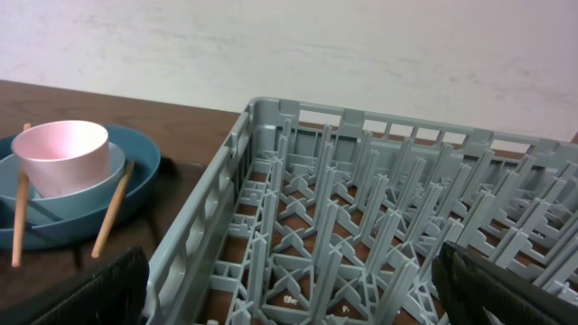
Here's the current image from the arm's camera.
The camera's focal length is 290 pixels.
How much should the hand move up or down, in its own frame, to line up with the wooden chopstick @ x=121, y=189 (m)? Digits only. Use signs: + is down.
0.071
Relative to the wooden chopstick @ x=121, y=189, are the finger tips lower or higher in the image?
Lower.
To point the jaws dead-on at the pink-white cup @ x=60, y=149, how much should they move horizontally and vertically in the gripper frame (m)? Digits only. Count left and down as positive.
[0.232, 0.041]
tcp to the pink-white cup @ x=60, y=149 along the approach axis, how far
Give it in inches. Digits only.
7.9
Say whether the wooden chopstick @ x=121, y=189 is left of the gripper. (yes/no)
Yes.
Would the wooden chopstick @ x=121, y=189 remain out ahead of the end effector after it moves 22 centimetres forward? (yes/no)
No.
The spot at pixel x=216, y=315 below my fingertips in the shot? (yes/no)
Yes.
